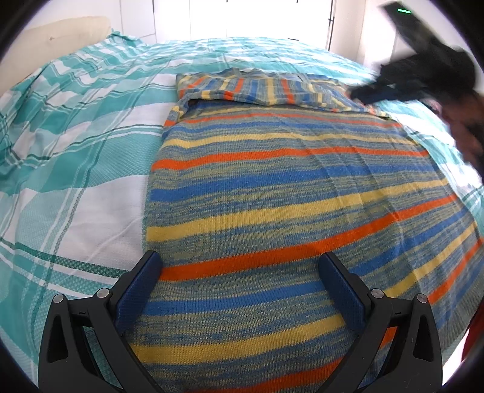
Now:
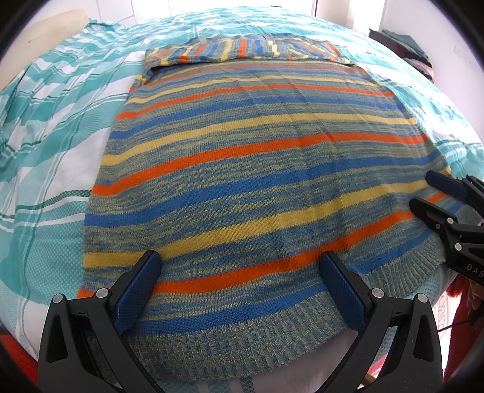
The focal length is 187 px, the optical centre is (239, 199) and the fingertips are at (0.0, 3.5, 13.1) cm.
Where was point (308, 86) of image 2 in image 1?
[366, 150]
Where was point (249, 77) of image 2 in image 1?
[309, 133]
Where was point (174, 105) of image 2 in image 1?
[235, 163]
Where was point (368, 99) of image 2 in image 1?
[412, 161]
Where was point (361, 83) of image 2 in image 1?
[402, 143]
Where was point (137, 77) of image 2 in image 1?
[173, 107]
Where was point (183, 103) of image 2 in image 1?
[247, 162]
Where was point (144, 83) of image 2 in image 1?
[181, 117]
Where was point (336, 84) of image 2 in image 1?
[385, 146]
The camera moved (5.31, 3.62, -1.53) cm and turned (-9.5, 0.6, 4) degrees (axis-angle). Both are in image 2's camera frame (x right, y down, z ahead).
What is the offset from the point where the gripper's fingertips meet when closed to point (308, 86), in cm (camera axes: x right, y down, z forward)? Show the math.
Same point in image 1: (366, 150)
Lens distortion: too large to triangulate
Estimated depth ≈ 16.5 cm
Right of the camera ≈ 7.4 cm
Down from the camera ≈ -12.3 cm
From the fingertips = (right, down, depth) - fingertips = (7.4, -12.3, 16.5) - (0.0, 3.5, 13.1) = (7.4, -15.8, 3.4) cm
Between the fingers? no
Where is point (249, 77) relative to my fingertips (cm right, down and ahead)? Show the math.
Same point in image 1: (309, 133)
Lens distortion: too large to triangulate
Estimated depth ≈ 17.5 cm
Right of the camera ≈ 1.2 cm
Down from the camera ≈ -13.6 cm
From the fingertips = (right, down, depth) - fingertips = (1.2, -13.6, 17.5) - (0.0, 3.5, 13.1) = (1.2, -17.1, 4.4) cm
Between the fingers? no
